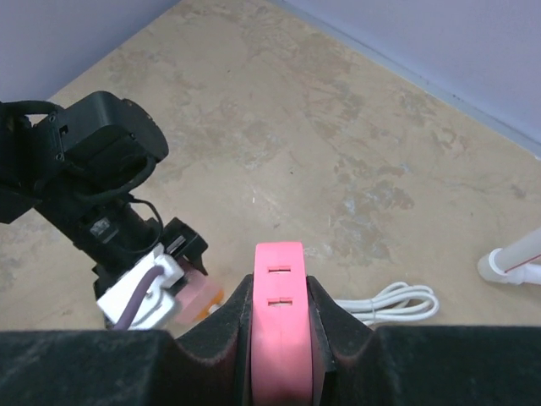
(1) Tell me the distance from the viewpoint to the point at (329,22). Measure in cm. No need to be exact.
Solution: About 68 centimeters.
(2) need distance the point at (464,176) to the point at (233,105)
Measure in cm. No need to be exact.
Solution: About 38 centimeters.
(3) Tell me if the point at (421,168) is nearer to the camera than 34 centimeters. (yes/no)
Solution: No.
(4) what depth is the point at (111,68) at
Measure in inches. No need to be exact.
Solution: About 27 inches.
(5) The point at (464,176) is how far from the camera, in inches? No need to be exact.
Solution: About 21 inches.
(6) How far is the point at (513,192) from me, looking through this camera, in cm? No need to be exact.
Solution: About 50 centimeters.
